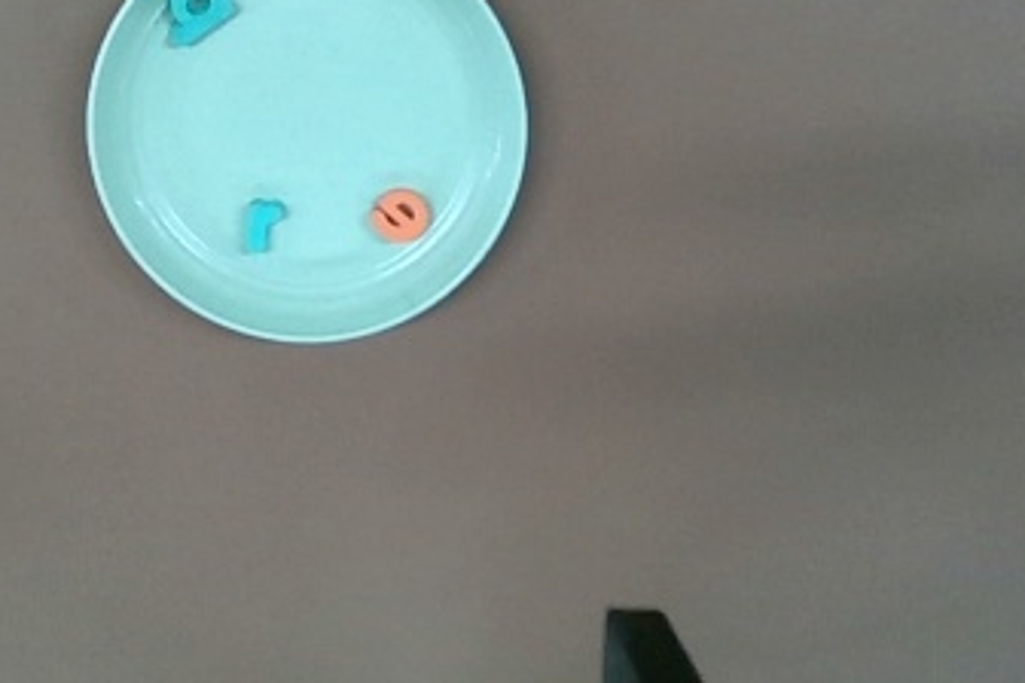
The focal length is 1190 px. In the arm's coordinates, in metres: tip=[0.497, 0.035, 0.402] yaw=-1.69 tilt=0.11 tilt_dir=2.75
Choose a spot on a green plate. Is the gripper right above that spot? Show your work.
Green plate: pixel (306, 126)
Going straight down, the gripper lands at: (338, 148)
Error right in the image ~ -0.014 m
Error up in the image ~ 0.010 m
Image right, in the arm's axes = (cos(yaw), sin(yaw)) = (cos(-1.69), sin(-1.69)) = (-0.119, -0.993)
Image up, in the arm's axes = (-sin(yaw), cos(yaw)) = (0.993, -0.119)
Move = error right * image right + error up * image up = -0.014 * (-0.119, -0.993) + 0.010 * (0.993, -0.119) = (0.012, 0.013) m
New position = tip + move = (0.497, 0.035) + (0.012, 0.013) = (0.509, 0.048) m
Length of the move = sqrt(0.012**2 + 0.013**2) = 0.018 m
Lined up (within 0.02 m)? 0.018 < 0.02, so yes
